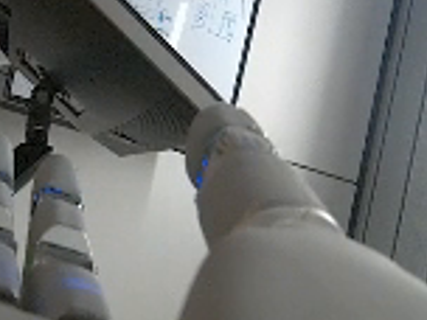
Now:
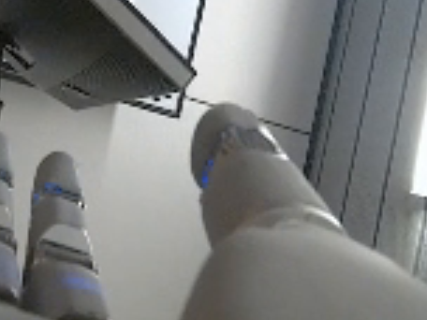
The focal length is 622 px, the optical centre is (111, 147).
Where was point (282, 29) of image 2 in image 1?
[327, 77]
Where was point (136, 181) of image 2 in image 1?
[177, 226]
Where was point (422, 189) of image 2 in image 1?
out of view
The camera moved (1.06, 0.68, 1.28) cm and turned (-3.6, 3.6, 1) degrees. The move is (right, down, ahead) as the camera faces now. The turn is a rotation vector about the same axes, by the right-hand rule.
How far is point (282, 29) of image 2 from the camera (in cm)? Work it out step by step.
Match in image 1: (327, 77)
Lens distortion: small, but non-square pixels can throw off triangulation
Estimated depth ≈ 242.3 cm
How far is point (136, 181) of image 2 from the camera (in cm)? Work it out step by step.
Match in image 1: (177, 226)
Lens distortion: small, but non-square pixels can throw off triangulation
Estimated depth ≈ 226.3 cm
